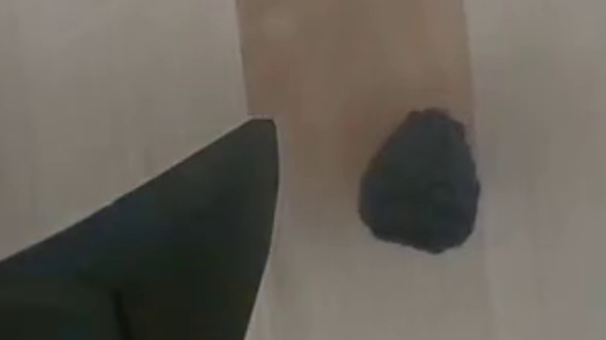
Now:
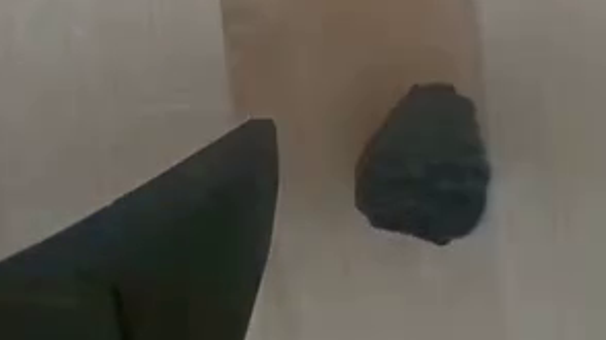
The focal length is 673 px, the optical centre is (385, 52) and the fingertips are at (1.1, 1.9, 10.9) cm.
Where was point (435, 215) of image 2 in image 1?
[431, 226]
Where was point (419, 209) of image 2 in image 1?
[416, 221]
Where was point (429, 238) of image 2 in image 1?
[425, 247]
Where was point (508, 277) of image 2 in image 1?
[499, 285]
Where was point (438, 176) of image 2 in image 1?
[433, 191]
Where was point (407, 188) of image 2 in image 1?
[405, 202]
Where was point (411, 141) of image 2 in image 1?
[408, 160]
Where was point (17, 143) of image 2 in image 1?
[55, 157]
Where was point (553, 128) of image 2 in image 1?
[538, 147]
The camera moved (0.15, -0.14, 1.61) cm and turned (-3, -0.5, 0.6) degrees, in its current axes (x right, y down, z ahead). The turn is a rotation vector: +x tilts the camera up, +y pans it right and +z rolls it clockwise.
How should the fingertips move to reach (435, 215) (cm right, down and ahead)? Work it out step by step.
Match in image 1: (431, 226)
Lens distortion: small
Without the rotation = (431, 226) rotated by (3, 0.5, -0.6) degrees = (438, 188)
Disparity in y = 188 - 215 = -27 px
Pixels from centre = 188 - 52 = 136 px
Depth = (focal length * move down - pixels from centre * move ahead) / disparity = (673 * (-0.14) - 136 * 1.61) / (-27) = (-94.22 - 218.96) / (-27) = -313.18 / (-27) = 11.6 cm
Right of the camera = (x - centre x) * depth / focal length = (435 - 385) * 11.6 / 673 = 0.9 cm
Down from the camera = (y - centre y) * depth / focal length = (215 - 52) * 11.6 / 673 = 2.8 cm
From the fingertips = (right, down, depth) - fingertips = (0.9, 2.8, 11.6) - (1.1, 1.9, 10.9) = (-0.2, 0.9, 0.7) cm
Between the fingers? maybe
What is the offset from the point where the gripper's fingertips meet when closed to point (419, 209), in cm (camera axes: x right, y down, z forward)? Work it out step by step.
Match in image 1: (416, 221)
Lens distortion: small
Without the rotation = (416, 221) rotated by (3, 0.5, -0.6) degrees = (423, 184)
Disparity in y = 184 - 209 = -25 px
Pixels from centre = 184 - 52 = 132 px
Depth = (focal length * move down - pixels from centre * move ahead) / disparity = (673 * (-0.14) - 132 * 1.61) / (-25) = (-94.22 - 212.52) / (-25) = -306.74 / (-25) = 12.3 cm
Right of the camera = (x - centre x) * depth / focal length = (419 - 385) * 12.3 / 673 = 0.6 cm
Down from the camera = (y - centre y) * depth / focal length = (209 - 52) * 12.3 / 673 = 2.9 cm
From the fingertips = (right, down, depth) - fingertips = (0.6, 2.9, 12.3) - (1.1, 1.9, 10.9) = (-0.5, 1.0, 1.4) cm
Between the fingers? maybe
